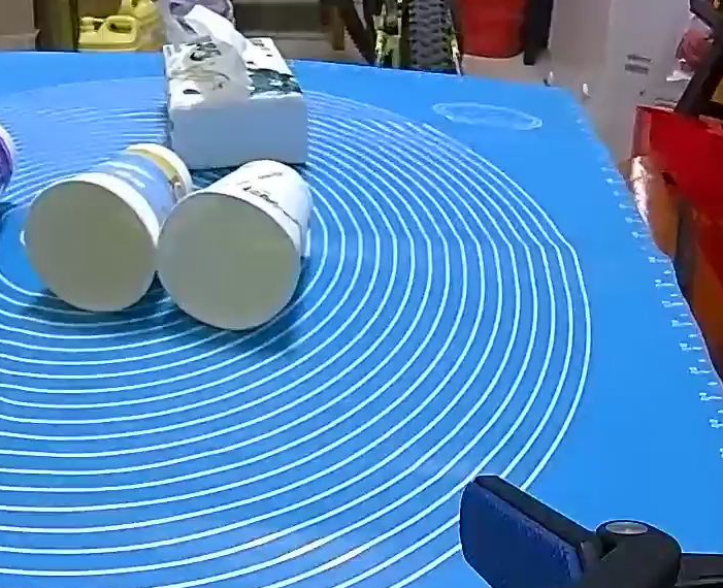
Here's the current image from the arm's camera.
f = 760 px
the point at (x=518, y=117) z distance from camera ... 62 centimetres
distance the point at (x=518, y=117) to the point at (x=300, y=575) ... 47 centimetres
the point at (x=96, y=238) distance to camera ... 34 centimetres
